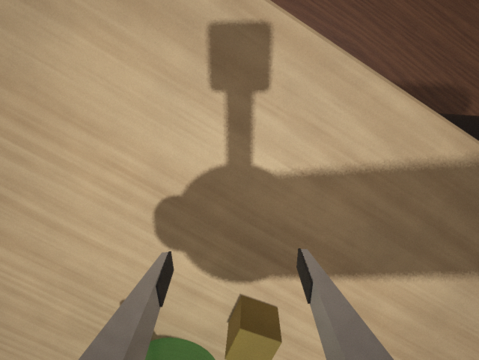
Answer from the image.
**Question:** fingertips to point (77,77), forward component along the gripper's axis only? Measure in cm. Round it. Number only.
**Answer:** 5

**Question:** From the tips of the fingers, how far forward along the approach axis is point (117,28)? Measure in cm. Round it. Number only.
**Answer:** 5

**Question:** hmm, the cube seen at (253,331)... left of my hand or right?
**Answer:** right

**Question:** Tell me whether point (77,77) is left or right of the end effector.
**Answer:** left

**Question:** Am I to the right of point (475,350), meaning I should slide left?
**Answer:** No.

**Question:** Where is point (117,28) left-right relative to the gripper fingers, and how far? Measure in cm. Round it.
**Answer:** left 6

